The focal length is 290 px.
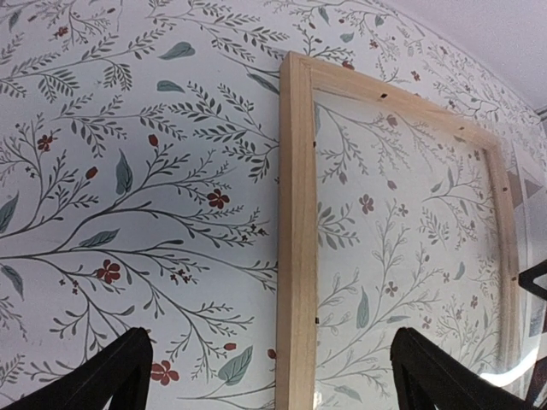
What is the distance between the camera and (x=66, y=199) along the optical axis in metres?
0.17

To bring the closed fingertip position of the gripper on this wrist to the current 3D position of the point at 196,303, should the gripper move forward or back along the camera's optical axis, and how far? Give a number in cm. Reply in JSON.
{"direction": "forward", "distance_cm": 8.6}

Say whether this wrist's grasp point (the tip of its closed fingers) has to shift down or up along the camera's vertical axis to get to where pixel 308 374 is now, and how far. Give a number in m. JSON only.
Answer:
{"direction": "down", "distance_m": 0.062}

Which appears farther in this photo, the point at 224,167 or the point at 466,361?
the point at 466,361

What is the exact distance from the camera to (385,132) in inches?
10.81

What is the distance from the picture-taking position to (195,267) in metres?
0.18

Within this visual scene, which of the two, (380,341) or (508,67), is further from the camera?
(508,67)

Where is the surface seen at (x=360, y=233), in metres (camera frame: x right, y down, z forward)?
(0.075, 0.027, 0.235)

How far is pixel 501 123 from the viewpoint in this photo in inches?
15.91

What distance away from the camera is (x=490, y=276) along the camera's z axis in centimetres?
29.3

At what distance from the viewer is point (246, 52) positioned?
0.24m

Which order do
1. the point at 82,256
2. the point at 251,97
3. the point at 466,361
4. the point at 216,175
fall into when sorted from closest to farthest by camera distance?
the point at 82,256 → the point at 216,175 → the point at 251,97 → the point at 466,361

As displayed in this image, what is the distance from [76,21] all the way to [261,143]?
21.1cm

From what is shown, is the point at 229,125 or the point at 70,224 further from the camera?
the point at 229,125

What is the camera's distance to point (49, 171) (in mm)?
164

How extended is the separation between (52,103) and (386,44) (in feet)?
1.23

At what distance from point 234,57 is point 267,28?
58mm

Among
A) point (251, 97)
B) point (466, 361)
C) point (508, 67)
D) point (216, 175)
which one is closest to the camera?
point (216, 175)

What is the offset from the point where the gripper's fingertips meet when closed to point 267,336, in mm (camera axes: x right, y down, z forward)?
(-3, 44, 96)

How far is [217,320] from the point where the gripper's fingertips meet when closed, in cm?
9.9

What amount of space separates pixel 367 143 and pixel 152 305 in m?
0.23

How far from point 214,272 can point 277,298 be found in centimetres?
4.8

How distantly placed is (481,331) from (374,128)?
281 mm

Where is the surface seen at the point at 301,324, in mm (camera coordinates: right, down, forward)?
(19, 78, 174)

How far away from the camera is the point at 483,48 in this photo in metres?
0.42

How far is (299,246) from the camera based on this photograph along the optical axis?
18.6cm

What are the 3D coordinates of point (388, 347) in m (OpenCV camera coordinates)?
(0.103, 0.129, 0.220)
